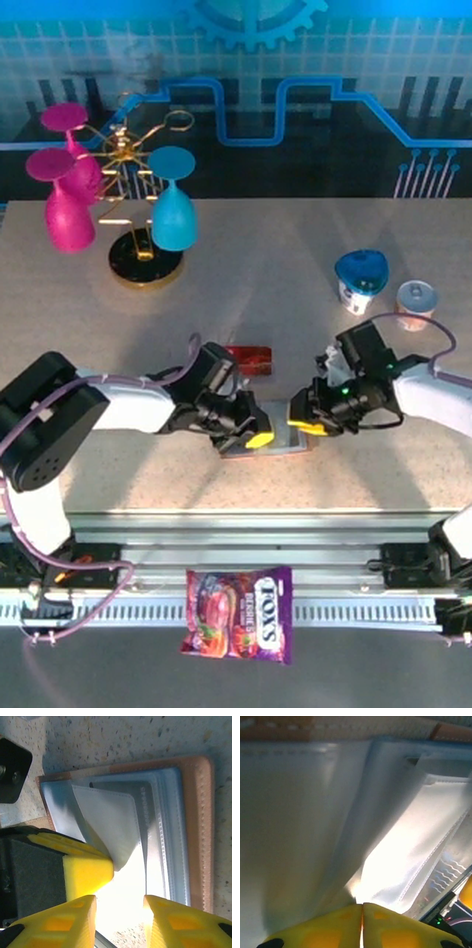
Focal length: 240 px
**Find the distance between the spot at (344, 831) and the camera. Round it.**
6 centimetres

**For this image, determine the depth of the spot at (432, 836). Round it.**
11 centimetres

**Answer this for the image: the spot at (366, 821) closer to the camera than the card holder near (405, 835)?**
Yes

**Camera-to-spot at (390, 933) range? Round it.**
7 centimetres

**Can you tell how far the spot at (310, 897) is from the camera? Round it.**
7 centimetres

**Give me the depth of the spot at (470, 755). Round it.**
8 centimetres

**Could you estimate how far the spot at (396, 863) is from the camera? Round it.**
10 centimetres

